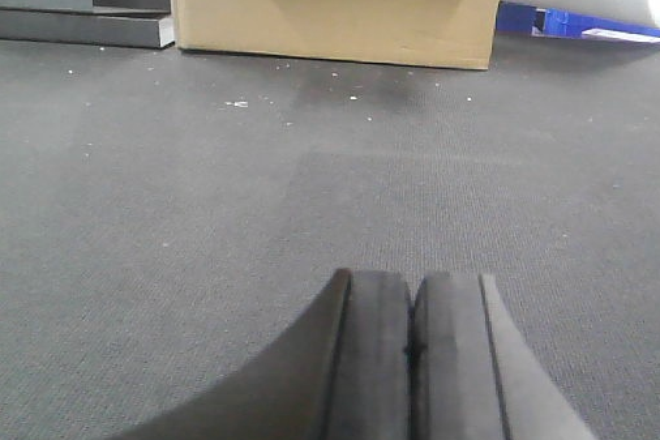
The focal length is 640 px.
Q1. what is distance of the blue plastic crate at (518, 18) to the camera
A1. About 1.296 m

